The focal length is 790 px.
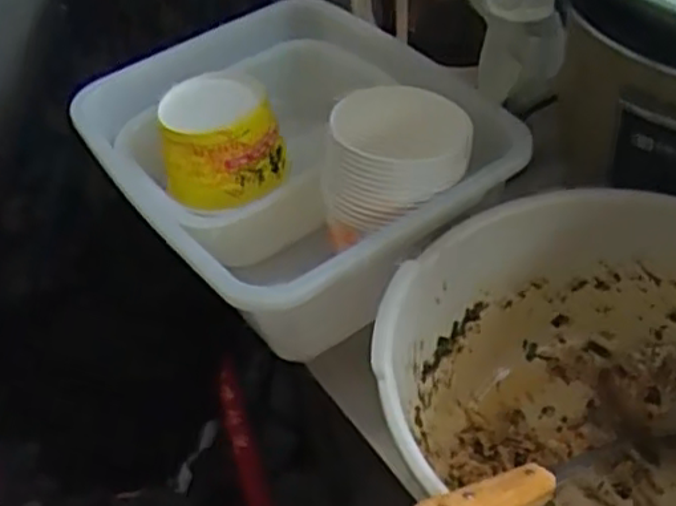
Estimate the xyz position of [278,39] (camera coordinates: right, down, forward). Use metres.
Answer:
(-0.065, -0.235, 0.883)

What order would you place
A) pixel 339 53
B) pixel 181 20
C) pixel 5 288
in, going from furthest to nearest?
1. pixel 5 288
2. pixel 181 20
3. pixel 339 53

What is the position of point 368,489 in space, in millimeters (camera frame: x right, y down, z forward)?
(57, 435, 1456)

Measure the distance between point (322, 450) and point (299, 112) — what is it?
0.798 meters

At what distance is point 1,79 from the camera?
133.6 cm

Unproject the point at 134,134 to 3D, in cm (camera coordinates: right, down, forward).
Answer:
(-19.2, -11.2, 76.8)

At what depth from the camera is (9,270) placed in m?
1.347

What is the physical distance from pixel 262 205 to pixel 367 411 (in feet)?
0.671

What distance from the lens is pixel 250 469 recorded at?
1159 mm

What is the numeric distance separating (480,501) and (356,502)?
1.104 meters

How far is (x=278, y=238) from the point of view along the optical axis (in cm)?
71.5

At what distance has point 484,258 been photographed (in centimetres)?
62.6

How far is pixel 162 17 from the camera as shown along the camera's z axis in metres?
1.245

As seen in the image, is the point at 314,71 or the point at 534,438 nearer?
the point at 534,438

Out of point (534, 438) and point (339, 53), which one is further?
point (339, 53)

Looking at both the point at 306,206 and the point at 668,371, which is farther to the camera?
the point at 306,206

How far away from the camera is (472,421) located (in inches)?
24.75

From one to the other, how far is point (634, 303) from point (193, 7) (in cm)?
81.8

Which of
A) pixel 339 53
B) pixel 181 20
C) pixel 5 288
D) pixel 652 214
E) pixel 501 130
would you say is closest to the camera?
pixel 652 214

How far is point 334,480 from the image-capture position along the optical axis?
1.490 m

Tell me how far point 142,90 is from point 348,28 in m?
0.223

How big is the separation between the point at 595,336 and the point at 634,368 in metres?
0.041

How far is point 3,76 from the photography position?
1335 mm
